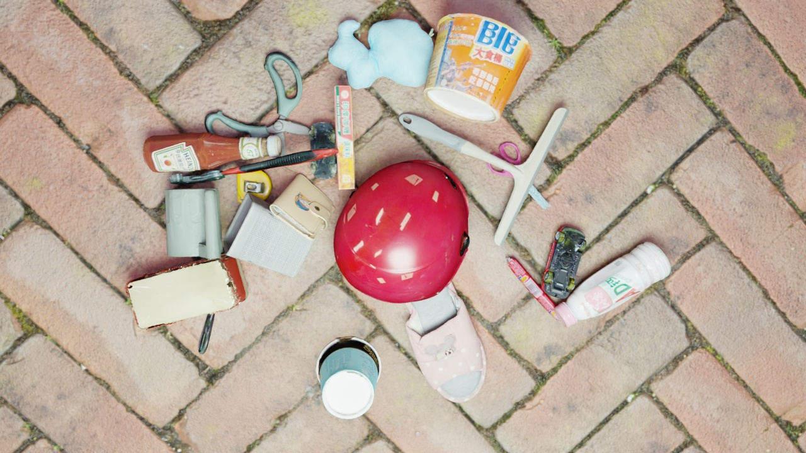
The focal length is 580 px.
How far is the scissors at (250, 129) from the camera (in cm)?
92.1
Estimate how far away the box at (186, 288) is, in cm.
90.7
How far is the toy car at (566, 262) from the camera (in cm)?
96.8
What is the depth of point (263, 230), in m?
0.86
